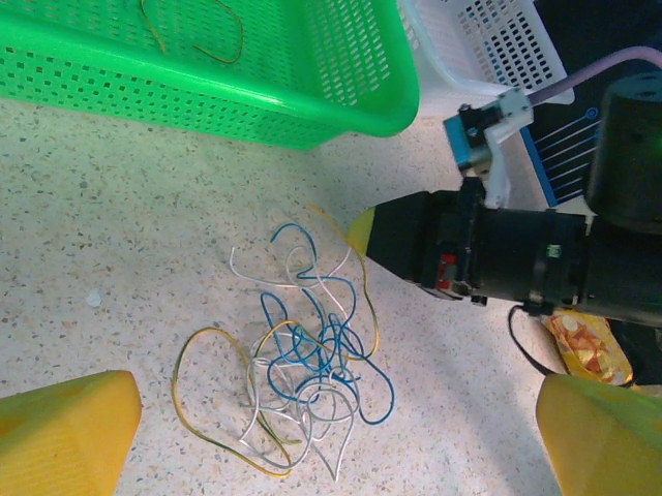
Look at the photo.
displacement to the green basket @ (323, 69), fingertip origin, gripper axes
(Unit: cm) Use a full sentence.

The three-part move needed to put the fingertips on the green basket is 1.5cm left, 5.0cm up and 34.4cm forward.

